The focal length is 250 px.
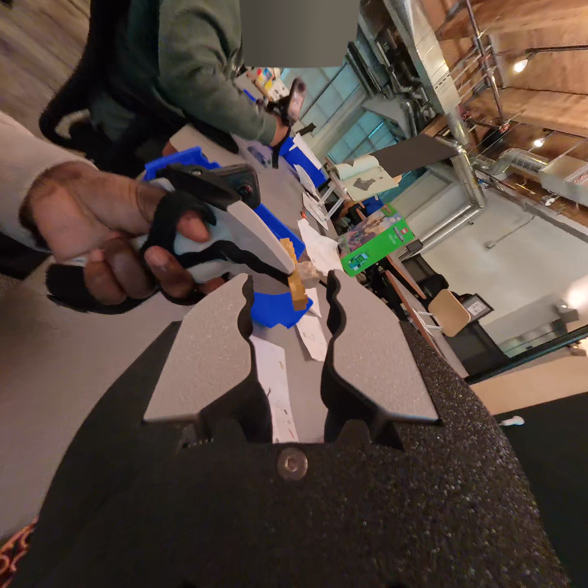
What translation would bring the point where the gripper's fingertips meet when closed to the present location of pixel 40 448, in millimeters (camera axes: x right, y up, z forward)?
(-179, -120, 32)

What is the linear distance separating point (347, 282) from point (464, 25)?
17.515 feet

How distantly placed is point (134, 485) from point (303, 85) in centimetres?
102.6

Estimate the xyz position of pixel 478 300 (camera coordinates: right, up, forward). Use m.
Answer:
(2.059, -0.070, 2.748)

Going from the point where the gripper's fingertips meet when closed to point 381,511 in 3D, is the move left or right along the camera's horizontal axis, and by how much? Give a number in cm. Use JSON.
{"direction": "right", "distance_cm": 1.7}

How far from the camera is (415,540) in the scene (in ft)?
0.132

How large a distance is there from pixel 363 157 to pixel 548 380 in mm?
1064

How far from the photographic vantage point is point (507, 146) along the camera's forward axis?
14.521ft

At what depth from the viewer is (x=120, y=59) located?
624 mm

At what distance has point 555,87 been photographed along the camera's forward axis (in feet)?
10.586

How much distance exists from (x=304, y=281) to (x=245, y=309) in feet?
0.176

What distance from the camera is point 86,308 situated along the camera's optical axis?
15.7 centimetres

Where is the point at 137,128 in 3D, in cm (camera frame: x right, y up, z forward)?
(-42.7, 45.1, 67.2)

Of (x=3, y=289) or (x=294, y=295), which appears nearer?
(x=294, y=295)

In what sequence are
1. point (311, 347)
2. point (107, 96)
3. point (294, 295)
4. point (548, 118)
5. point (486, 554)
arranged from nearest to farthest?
point (486, 554), point (294, 295), point (311, 347), point (107, 96), point (548, 118)

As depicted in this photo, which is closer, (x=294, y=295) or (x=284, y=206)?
(x=294, y=295)

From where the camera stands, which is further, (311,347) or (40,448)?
(311,347)

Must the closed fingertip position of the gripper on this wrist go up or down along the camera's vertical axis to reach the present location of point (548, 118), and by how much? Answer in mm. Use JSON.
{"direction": "up", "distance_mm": 2240}

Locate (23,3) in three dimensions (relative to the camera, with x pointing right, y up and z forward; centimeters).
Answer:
(-189.7, 203.6, 172.7)

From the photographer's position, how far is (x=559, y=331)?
488.2 cm

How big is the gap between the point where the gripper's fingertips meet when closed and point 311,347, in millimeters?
388

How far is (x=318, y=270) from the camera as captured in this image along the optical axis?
2.308 ft

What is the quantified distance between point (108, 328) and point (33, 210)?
13.8 centimetres

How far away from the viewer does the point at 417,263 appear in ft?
10.495

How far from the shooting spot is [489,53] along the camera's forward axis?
11.687ft

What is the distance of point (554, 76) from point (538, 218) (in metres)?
2.222

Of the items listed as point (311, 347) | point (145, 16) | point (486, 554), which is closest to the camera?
point (486, 554)
